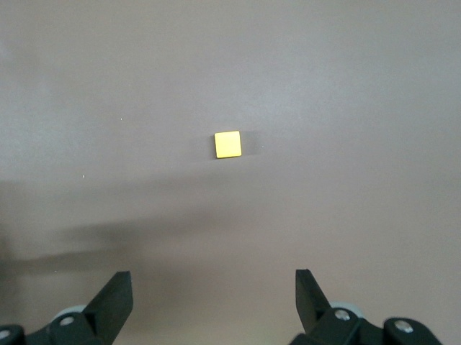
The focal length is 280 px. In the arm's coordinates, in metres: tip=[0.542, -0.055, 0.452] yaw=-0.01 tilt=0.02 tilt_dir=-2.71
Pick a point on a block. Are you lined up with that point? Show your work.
Block: at (228, 144)
Going straight down, the gripper lands at: (228, 174)
Gap right in the image ≈ 0.002 m
Gap up in the image ≈ 0.069 m
Image right, in the arm's axes = (cos(yaw), sin(yaw)) = (cos(-0.01), sin(-0.01)) = (1.000, -0.010)
Image up, in the arm's axes = (-sin(yaw), cos(yaw)) = (0.010, 1.000)
Move = gap right × image right + gap up × image up = 0.002 × (1.000, -0.010) + 0.069 × (0.010, 1.000) = (0.003, 0.069) m
Goal = tip + move = (0.542, -0.055) + (0.003, 0.069) = (0.545, 0.014) m
Distance to move = √(0.003² + 0.069²) = 0.069 m
Lined up (within 0.02 m)? 0.069 ≥ 0.02, so no
